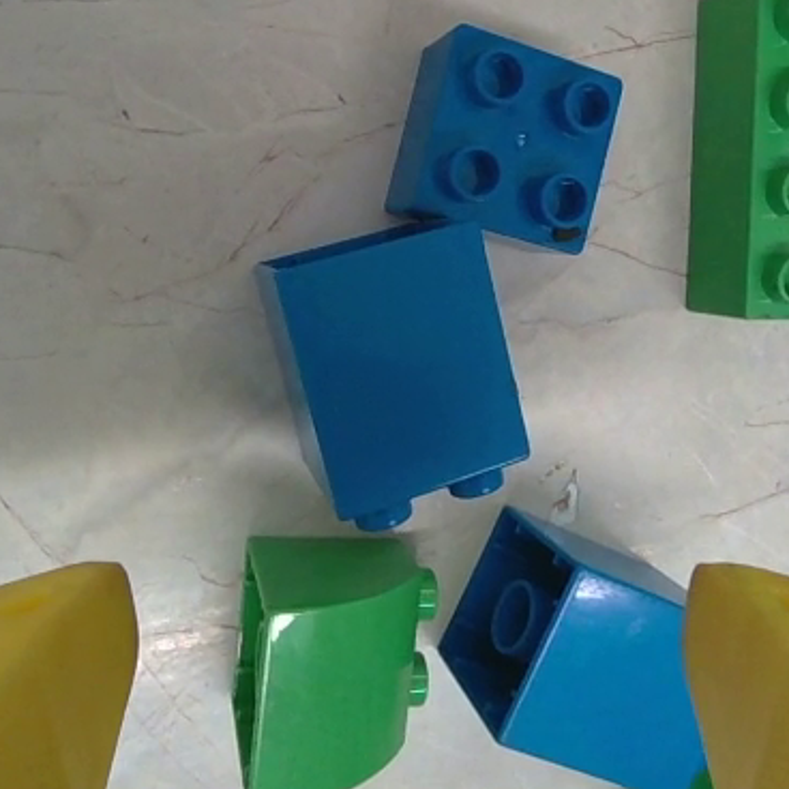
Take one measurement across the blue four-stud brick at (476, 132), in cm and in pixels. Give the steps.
Physical span ≈ 3.5 cm
Endpoints: (406, 115), (603, 164)
Apparent span = √((603 − 406)² + (164 − 115)²) = 203 px
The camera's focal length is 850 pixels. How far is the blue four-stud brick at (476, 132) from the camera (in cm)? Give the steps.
Depth = focal length × physical span ÷ apparent span = 850 × 3.5 ÷ 203 = 14.7 cm
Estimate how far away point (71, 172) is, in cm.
14.0
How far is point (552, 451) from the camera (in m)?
0.167
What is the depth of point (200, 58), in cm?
14.4
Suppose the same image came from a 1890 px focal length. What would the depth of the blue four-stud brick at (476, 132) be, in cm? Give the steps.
Depth = focal length × physical span ÷ apparent span = 1890 × 3.5 ÷ 203 = 32.6 cm
